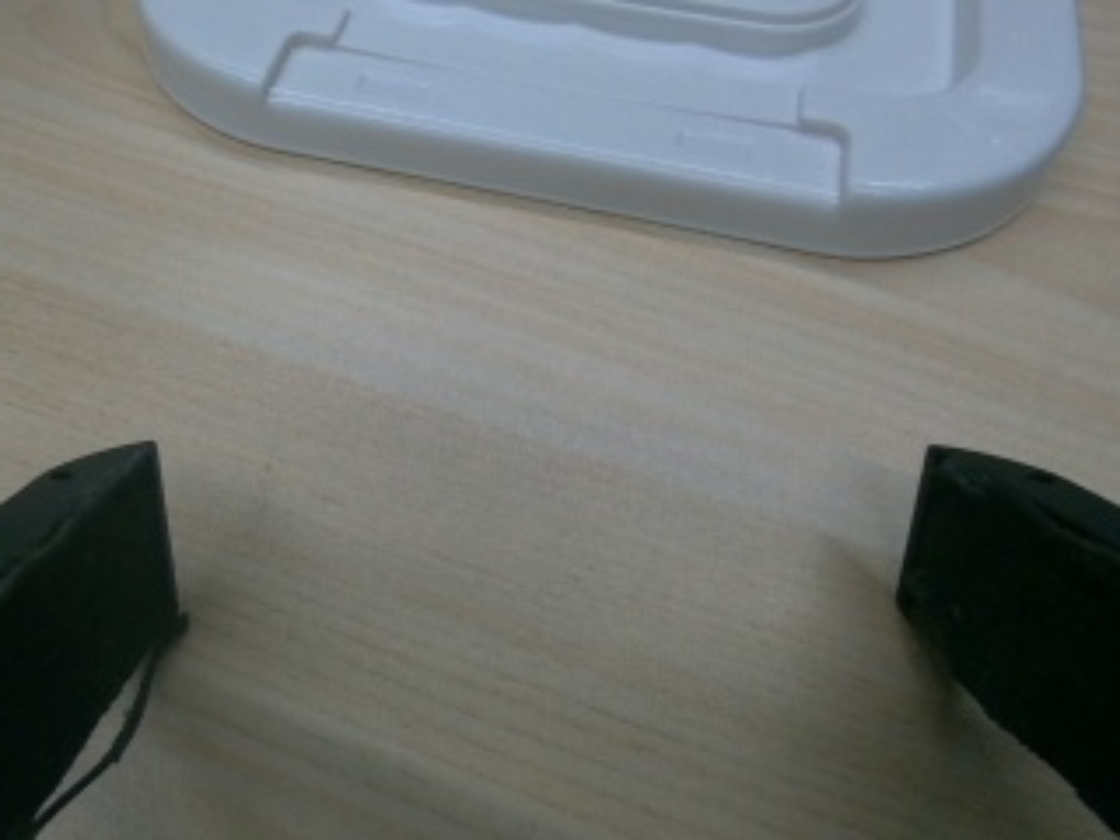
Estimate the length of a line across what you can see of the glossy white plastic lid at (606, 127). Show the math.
Physical size ≈ 14.0 cm
Edges: (218, 127), (1069, 127)
Apparent size = 1069 - 218 = 851 px
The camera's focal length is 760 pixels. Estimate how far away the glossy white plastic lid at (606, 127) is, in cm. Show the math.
Depth = focal length · physical size / apparent size = 760 · 14.0 / 851 = 12.5 cm
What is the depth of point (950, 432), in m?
0.108
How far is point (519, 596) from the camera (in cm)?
9.8
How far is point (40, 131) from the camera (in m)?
0.136
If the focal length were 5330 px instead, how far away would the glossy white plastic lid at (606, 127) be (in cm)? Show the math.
Depth = focal length · physical size / apparent size = 5330 · 14.0 / 851 = 87.7 cm
